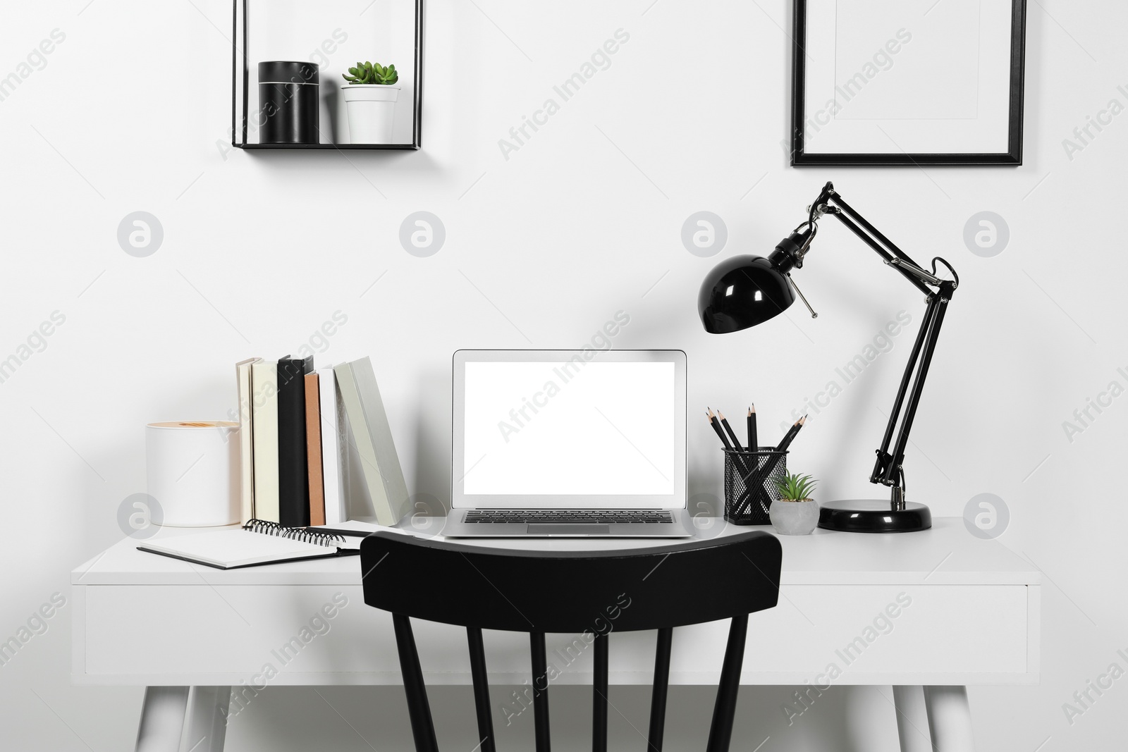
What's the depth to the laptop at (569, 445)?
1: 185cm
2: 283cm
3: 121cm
1: 185cm
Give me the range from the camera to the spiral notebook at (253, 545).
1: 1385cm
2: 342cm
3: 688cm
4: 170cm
4: 170cm
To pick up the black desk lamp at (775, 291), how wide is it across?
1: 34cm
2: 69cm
1: 34cm
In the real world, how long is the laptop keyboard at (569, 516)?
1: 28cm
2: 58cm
1: 28cm
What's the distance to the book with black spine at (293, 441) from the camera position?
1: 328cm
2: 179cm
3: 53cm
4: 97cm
2: 179cm
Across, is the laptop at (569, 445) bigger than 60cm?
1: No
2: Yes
1: No
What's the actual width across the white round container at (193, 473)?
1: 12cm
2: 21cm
1: 12cm
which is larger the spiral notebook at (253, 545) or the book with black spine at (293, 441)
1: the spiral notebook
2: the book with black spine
1: the spiral notebook
